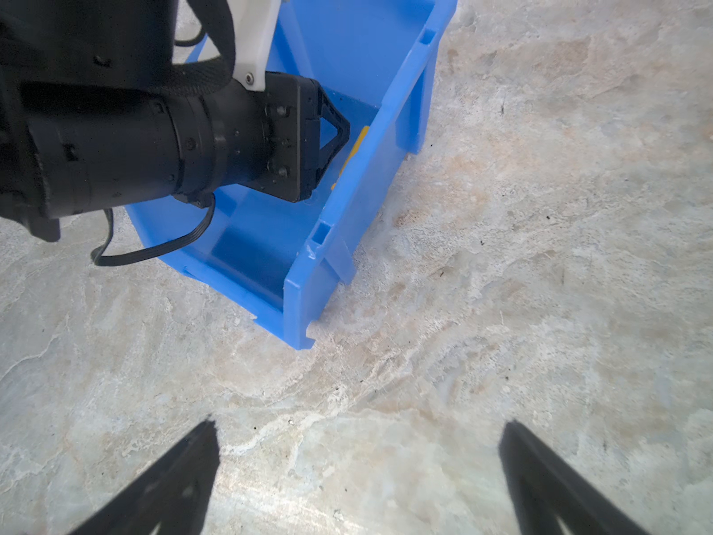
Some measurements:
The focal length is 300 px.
Can you tell how far the marble-patterned tabletop at (557, 232) is from the camera? (Unit: centimeters) Return JSON. Answer: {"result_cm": 26}
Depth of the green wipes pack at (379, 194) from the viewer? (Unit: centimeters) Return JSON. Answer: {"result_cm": null}
